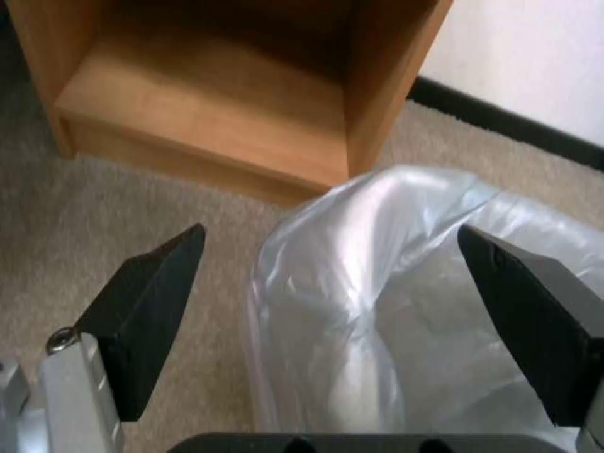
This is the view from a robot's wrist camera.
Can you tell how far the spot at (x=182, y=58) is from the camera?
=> Roughly 452 millimeters from the viewpoint.
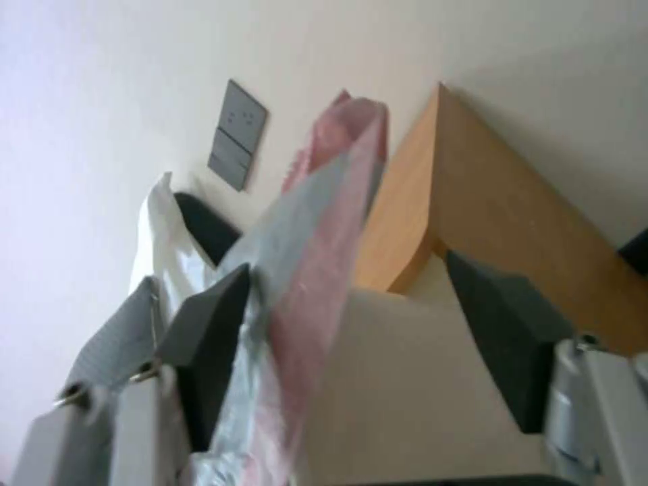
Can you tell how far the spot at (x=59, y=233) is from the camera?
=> Roughly 1020 millimeters from the viewpoint.
